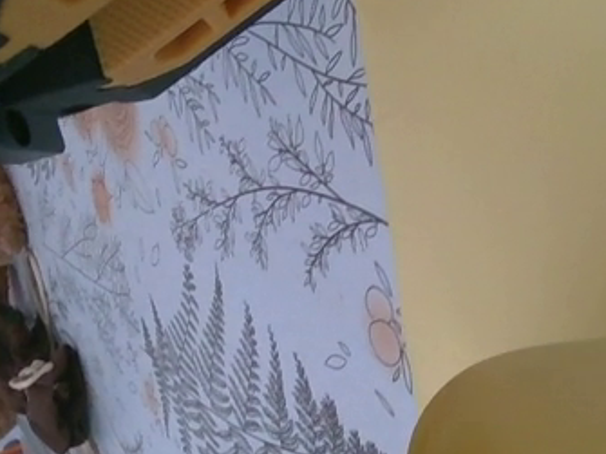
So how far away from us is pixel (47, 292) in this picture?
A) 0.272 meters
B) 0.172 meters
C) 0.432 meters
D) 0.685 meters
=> C)
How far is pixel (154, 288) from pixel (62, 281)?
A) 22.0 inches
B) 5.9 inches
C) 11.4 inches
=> B)
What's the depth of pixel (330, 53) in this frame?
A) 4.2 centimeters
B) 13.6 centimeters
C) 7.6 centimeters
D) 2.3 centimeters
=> B)
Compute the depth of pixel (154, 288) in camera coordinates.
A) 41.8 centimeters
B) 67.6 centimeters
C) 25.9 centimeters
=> C)
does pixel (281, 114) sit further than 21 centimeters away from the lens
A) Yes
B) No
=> B)
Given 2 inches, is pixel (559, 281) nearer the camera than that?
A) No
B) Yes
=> A)
